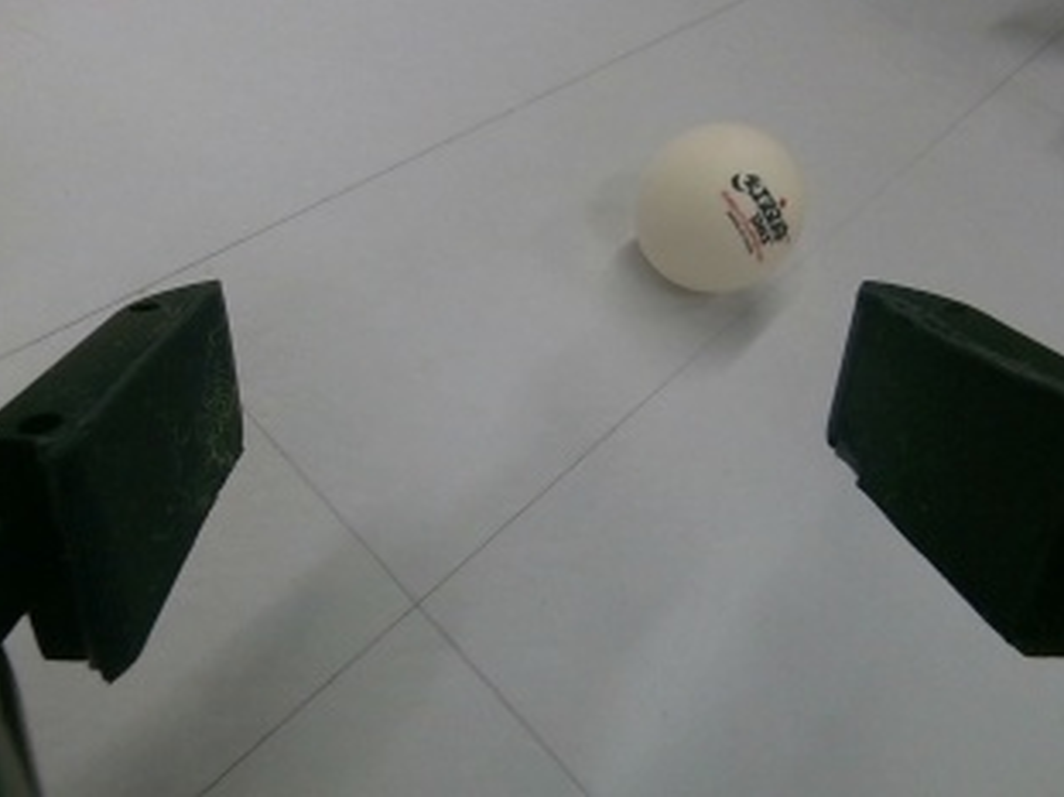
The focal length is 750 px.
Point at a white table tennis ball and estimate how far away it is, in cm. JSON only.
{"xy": [723, 193], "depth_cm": 16.1}
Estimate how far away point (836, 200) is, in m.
0.226
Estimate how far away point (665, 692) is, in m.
0.133
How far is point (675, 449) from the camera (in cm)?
16.2
